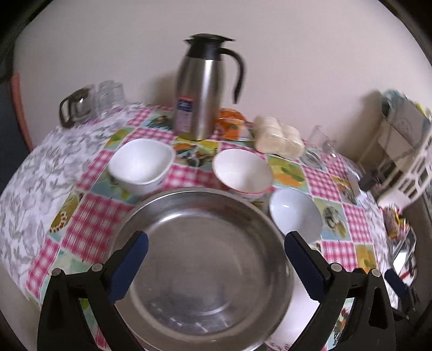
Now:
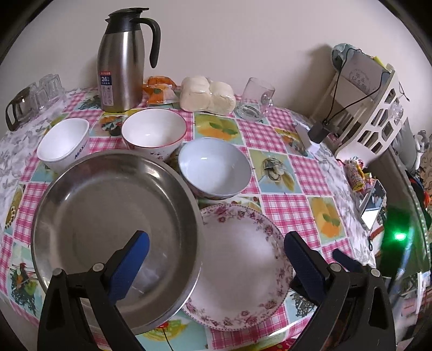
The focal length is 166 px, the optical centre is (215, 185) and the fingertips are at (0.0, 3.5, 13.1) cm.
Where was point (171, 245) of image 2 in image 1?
[260, 286]
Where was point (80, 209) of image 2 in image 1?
[166, 240]
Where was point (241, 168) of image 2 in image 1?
[315, 220]
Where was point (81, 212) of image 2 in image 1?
[167, 244]
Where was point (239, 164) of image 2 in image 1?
[314, 216]
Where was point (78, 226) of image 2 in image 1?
[163, 257]
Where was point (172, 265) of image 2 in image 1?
[261, 303]
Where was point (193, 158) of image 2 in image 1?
[277, 205]
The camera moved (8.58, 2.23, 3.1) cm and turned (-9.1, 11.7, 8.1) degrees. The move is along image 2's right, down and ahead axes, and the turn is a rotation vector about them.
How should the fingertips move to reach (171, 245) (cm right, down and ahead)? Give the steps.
In image 1: (260, 286)
Lens distortion: too large to triangulate
Depth ≈ 18.2 cm
Right of the camera ≈ -5.1 cm
Down from the camera ≈ 7.0 cm
From the fingertips = (right, down, depth) - fingertips = (-5.1, 7.0, 18.2) - (0.0, 3.5, 13.1) = (-5.1, 3.5, 5.1) cm
Is that point where the fingertips would close? no
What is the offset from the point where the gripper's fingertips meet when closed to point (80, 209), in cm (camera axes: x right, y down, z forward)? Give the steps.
In image 1: (166, 240)
Lens distortion: too large to triangulate
Depth ≈ 16.7 cm
Right of the camera ≈ -18.1 cm
Down from the camera ≈ 3.1 cm
From the fingertips = (right, down, depth) - fingertips = (-18.1, 3.1, 16.7) - (0.0, 3.5, 13.1) = (-18.1, -0.4, 3.6) cm
Is that point where the fingertips would close? no
